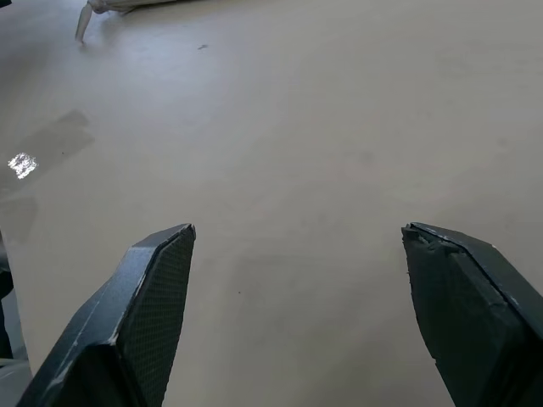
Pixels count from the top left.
The Euclidean distance from the surface at x=243, y=351 to the surface at x=142, y=326 measures 0.04m.
The surface at x=410, y=257 lies at roughly 0.09m from the camera.
In this image, the depth of the surface at x=148, y=381 is roughly 0.06m.
The range from the camera to the surface at x=159, y=358 is 0.07m.
Relative to the camera, the surface at x=142, y=326 sits at a depth of 0.06m.
The z-distance from the camera to the surface at x=243, y=351 is 0.10m.
The estimated depth of the surface at x=254, y=214 from the camera is 0.15m.
The distance from the camera to the surface at x=271, y=236 is 0.14m.
